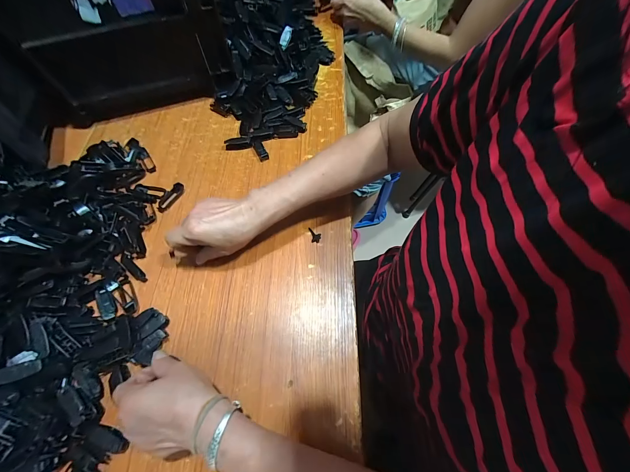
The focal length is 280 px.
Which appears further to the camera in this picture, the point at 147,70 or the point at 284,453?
the point at 147,70

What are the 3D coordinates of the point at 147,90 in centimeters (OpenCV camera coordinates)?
(-32.1, -27.9, 52.7)

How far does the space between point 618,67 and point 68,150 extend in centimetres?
74.0

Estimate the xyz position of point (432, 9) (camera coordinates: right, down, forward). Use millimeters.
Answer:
(431, -836, 1014)

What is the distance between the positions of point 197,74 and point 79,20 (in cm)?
17.4

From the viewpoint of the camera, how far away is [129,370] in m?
0.35

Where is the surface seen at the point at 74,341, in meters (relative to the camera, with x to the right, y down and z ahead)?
(-0.301, 0.131, 0.345)

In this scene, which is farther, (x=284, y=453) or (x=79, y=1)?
(x=79, y=1)

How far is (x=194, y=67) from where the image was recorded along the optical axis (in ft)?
1.69

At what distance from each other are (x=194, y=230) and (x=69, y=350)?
210 millimetres

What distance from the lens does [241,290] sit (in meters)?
0.40

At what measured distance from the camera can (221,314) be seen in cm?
38.4

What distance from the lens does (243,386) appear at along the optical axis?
0.34 meters

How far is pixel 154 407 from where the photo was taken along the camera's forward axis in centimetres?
26.7

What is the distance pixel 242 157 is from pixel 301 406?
411 mm

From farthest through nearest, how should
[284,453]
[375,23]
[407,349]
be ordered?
1. [375,23]
2. [407,349]
3. [284,453]

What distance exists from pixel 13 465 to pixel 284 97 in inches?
24.01

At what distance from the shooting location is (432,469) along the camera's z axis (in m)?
0.28

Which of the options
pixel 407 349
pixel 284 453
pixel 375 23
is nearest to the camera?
pixel 284 453

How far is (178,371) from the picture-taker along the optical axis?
29.0 cm

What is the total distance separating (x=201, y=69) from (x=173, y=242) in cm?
36.6

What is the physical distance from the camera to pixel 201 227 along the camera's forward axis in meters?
0.35

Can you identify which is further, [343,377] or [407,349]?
[343,377]
